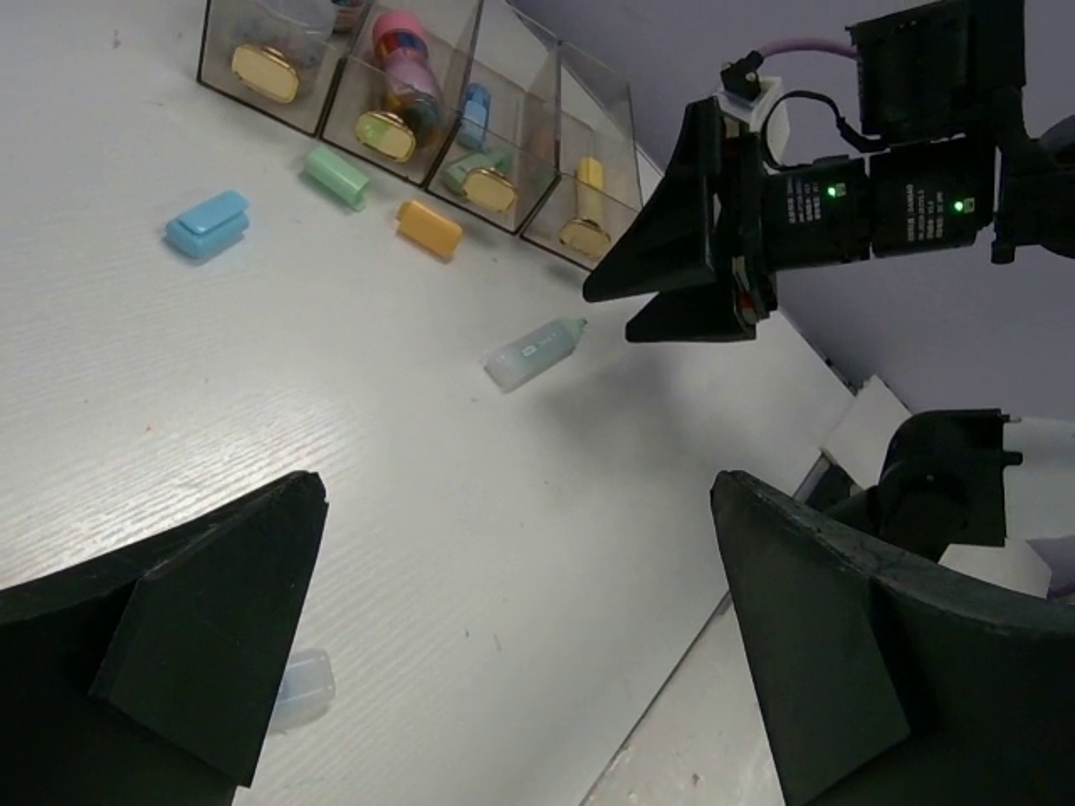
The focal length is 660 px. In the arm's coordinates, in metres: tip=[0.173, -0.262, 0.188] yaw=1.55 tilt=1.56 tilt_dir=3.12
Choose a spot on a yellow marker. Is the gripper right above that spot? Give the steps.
Yellow marker: at (427, 227)
Spot straight below the gripper: (321, 680)
Offset right in the image ≈ 0.007 m
Offset up in the image ≈ 0.288 m
Image right, in the arm's axes = (cos(yaw), sin(yaw)) = (cos(1.55), sin(1.55)) = (0.021, 1.000)
Image up, in the arm's axes = (-sin(yaw), cos(yaw)) = (-1.000, 0.021)
Move = offset right × image right + offset up × image up = 0.007 × (0.021, 1.000) + 0.288 × (-1.000, 0.021) = (-0.288, 0.013) m
Target = tip + move = (0.173, -0.262) + (-0.288, 0.013) = (-0.115, -0.249) m
Distance to move = √((-0.288)² + 0.013²) = 0.288 m
Lined up (within 0.02 m)? 0.288 ≥ 0.02, so no
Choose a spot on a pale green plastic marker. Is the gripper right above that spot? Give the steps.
Pale green plastic marker: at (326, 167)
Spot straight below the gripper: (321, 680)
Offset right in the image ≈ -0.064 m
Offset up in the image ≈ 0.298 m
Image right, in the arm's axes = (cos(yaw), sin(yaw)) = (cos(1.55), sin(1.55)) = (0.021, 1.000)
Image up, in the arm's axes = (-sin(yaw), cos(yaw)) = (-1.000, 0.021)
Move = offset right × image right + offset up × image up = -0.064 × (0.021, 1.000) + 0.298 × (-1.000, 0.021) = (-0.299, -0.058) m
Target = tip + move = (0.173, -0.262) + (-0.299, -0.058) = (-0.126, -0.320) m
Distance to move = √((-0.299)² + (-0.058)²) = 0.305 m
Lined up (within 0.02 m)? 0.305 ≥ 0.02, so no
